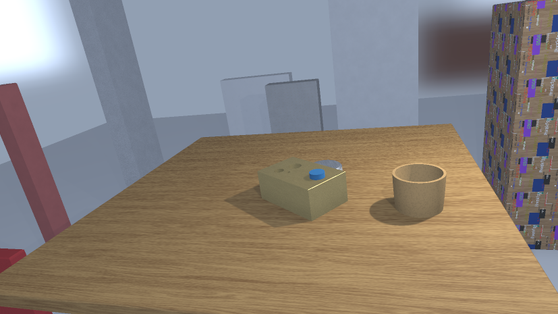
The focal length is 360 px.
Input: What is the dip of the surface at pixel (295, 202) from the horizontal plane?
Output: 90 degrees
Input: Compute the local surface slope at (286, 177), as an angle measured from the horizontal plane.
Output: 1 degree
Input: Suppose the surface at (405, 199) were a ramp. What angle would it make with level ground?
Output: 87 degrees
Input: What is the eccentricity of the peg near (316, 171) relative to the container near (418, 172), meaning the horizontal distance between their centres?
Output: 19.9 centimetres
